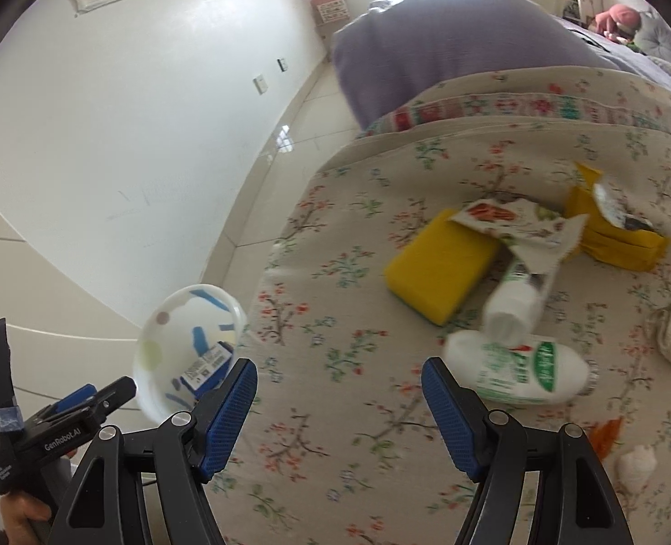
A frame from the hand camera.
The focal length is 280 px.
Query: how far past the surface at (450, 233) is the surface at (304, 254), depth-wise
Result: 2.9 in
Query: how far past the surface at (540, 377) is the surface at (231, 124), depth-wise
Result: 28.9 in
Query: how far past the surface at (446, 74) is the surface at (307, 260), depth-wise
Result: 3.6 in
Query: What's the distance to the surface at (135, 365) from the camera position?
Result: 11.4 in
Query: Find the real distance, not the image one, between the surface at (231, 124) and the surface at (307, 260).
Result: 34.1 in
